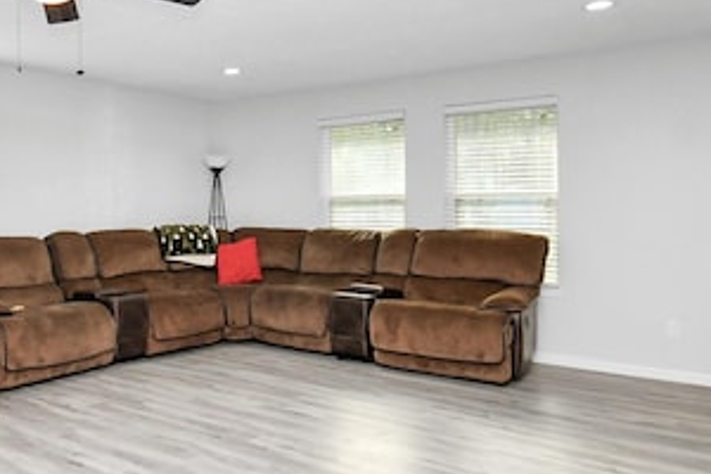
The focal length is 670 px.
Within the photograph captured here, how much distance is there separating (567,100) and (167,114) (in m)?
3.52

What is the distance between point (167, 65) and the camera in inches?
199

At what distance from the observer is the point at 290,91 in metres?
6.47

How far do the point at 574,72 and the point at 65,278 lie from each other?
4.15m

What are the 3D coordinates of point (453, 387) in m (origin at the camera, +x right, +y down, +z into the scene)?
(0.58, 0.97, 4.69)

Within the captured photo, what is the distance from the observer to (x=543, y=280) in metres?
5.55

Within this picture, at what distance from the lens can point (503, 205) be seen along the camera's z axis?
570cm

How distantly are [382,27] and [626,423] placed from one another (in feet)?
8.61

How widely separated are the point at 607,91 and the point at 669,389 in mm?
2046

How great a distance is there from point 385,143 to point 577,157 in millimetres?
1558

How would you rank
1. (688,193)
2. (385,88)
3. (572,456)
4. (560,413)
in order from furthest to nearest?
(385,88), (688,193), (560,413), (572,456)

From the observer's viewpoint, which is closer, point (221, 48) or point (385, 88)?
point (221, 48)

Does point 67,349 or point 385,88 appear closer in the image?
point 67,349

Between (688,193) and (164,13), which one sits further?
(688,193)

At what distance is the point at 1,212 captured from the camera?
483cm

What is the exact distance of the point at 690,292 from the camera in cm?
514

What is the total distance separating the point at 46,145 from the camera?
5.20 meters

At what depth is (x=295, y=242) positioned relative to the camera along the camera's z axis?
20.5ft

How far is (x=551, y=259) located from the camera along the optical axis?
5560mm

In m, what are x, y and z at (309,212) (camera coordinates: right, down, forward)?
(-0.48, -0.25, 6.54)

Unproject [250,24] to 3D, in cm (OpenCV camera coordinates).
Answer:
(-66, -131, 405)

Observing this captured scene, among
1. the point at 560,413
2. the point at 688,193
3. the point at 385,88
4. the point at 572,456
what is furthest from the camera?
the point at 385,88

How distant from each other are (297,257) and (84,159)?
2.12m
